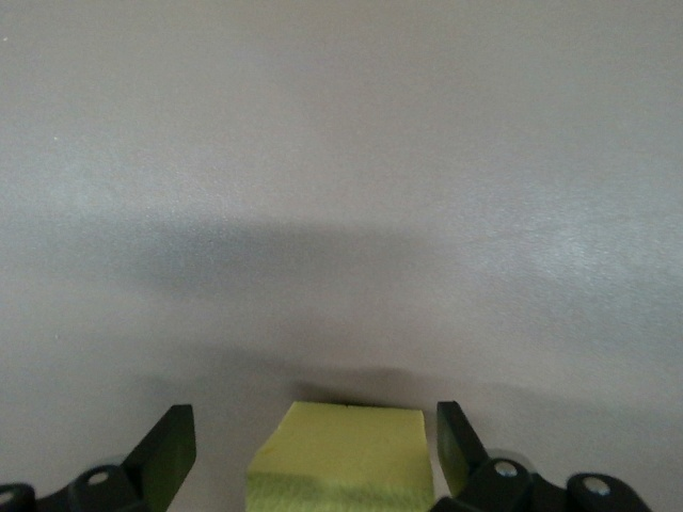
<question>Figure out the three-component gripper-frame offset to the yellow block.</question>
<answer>0.5 in right, 0.3 in down and 0.8 in back</answer>
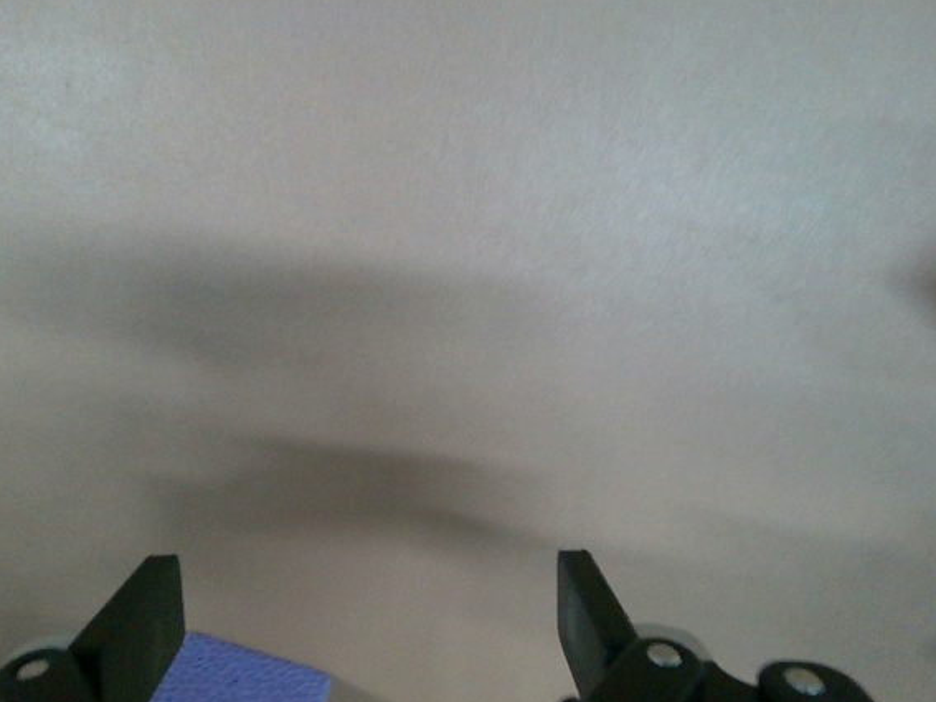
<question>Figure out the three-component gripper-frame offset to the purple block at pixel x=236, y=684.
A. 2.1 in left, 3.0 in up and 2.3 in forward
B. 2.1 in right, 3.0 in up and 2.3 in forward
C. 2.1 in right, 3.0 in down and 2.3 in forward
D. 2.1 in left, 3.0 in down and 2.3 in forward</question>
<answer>D</answer>
